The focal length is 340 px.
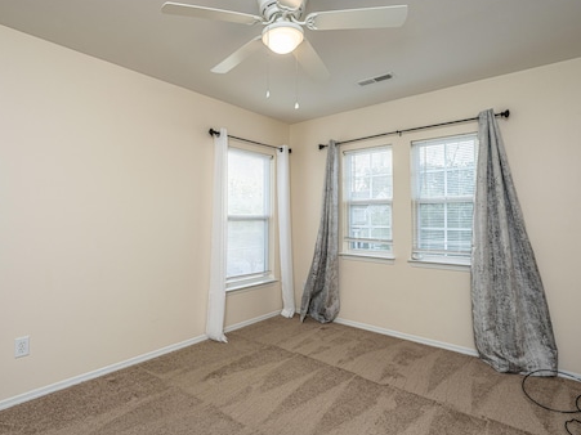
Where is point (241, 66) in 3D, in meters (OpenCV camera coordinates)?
(-0.42, -1.26, 2.78)

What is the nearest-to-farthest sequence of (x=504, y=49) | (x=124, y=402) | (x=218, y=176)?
(x=124, y=402)
(x=504, y=49)
(x=218, y=176)

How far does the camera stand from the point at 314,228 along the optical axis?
173 inches

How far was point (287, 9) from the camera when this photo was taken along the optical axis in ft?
5.20

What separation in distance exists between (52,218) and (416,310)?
11.3 feet

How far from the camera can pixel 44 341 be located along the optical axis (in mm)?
2308

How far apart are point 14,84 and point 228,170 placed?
6.83ft

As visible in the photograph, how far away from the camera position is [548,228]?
3002mm

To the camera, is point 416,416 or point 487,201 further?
point 487,201

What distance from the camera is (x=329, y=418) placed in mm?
2203

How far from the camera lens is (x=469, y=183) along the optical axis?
3.40 m

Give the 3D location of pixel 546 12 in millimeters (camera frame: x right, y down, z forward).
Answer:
(1568, -1273, 2232)

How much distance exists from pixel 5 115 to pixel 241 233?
2.45m

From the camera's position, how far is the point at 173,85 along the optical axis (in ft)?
10.4

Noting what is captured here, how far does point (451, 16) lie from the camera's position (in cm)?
222

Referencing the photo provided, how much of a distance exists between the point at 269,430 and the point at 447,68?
122 inches

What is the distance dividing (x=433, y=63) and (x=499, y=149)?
0.95m

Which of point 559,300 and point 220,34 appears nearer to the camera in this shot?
point 220,34

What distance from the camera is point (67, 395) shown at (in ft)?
7.55

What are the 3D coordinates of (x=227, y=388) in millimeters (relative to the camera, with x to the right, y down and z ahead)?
(-489, 1285, 2526)

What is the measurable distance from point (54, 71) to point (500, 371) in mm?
4227

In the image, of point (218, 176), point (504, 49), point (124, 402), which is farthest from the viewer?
point (218, 176)

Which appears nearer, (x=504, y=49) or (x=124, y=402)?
(x=124, y=402)
